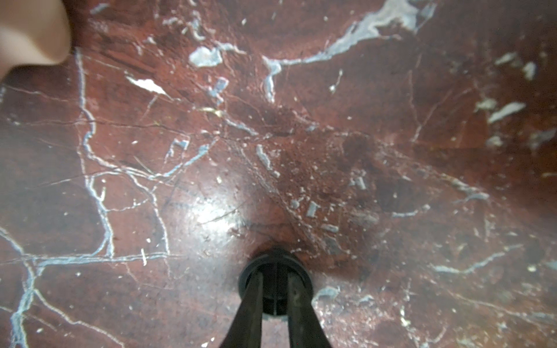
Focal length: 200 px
fingertips to the small black plug @ 276,265 under 0.8 inches? True or false?
true

